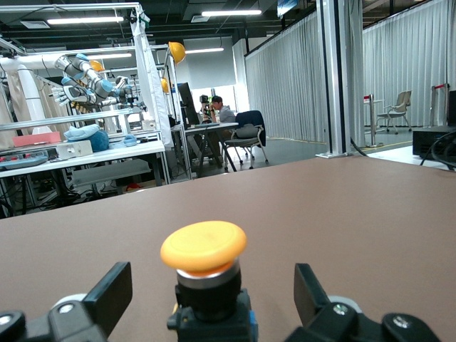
Operator: Check the distance from my fingertips to the small orange-capped push-button at [205, 268].
1: 7.0cm
2: 11.2cm
Robot: 1
